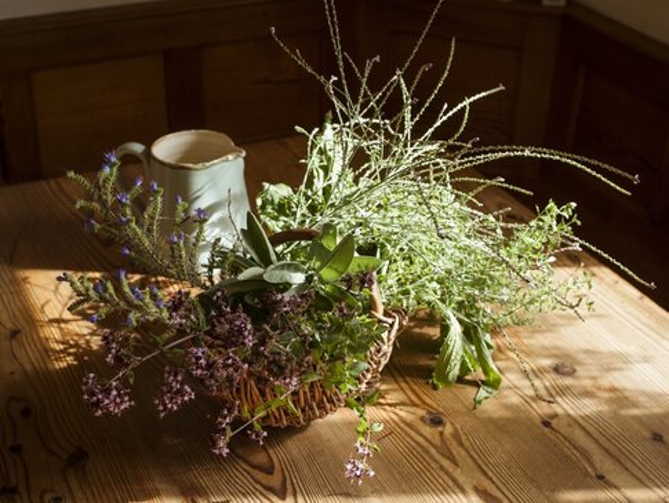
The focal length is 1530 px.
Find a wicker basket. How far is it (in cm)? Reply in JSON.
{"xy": [316, 389], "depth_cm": 184.3}
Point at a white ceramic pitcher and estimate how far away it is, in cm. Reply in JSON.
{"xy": [197, 179], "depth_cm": 209.9}
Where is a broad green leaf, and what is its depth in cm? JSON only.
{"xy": [486, 365], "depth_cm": 196.8}
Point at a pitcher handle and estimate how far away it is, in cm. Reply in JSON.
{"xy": [145, 166], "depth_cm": 216.0}
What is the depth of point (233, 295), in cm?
183.6
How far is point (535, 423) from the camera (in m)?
1.92
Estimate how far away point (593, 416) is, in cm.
193.2
